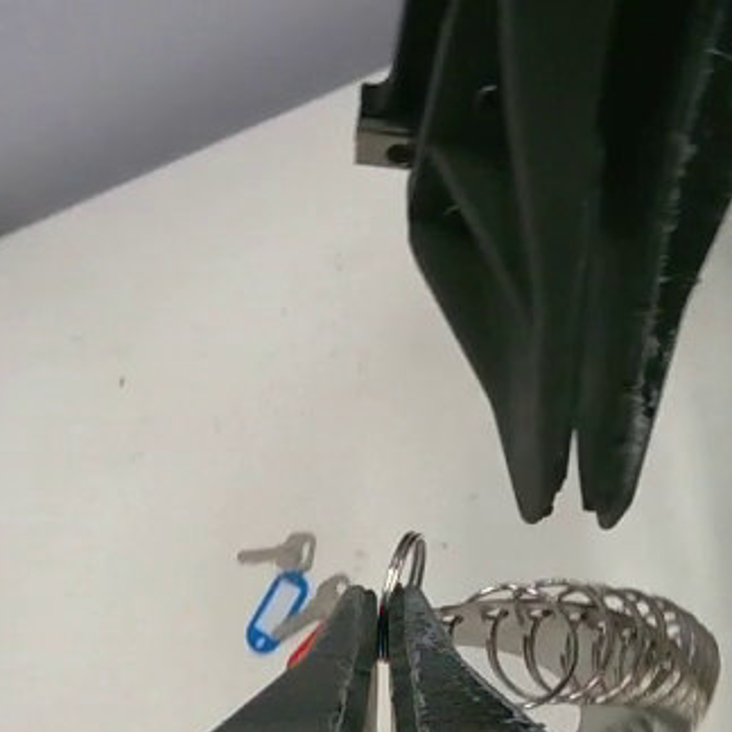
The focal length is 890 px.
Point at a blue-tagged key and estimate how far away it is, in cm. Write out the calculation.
Position in the image: (285, 595)
Edge pixels: (253, 650), (300, 573)
Span in the image = √((300 − 253)² + (650 − 573)²) = 90 px
Actual span ≈ 5.0 cm
Depth = focal length × actual span ÷ span in the image = 890 × 5.0 ÷ 90 = 49.4 cm
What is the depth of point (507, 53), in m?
0.141
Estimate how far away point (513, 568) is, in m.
0.439
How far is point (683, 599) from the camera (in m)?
0.394
